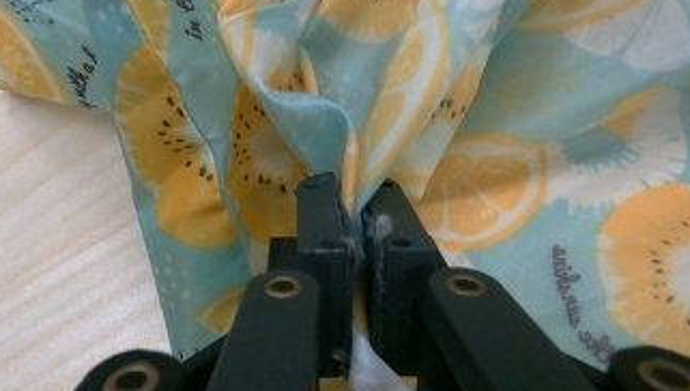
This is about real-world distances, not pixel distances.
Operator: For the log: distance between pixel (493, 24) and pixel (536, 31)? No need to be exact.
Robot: 3 centimeters
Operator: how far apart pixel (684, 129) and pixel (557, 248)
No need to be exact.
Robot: 4 centimeters
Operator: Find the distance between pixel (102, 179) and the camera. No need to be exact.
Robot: 14 centimeters
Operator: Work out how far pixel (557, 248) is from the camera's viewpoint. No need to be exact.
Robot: 11 centimeters
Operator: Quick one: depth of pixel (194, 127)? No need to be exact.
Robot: 8 centimeters
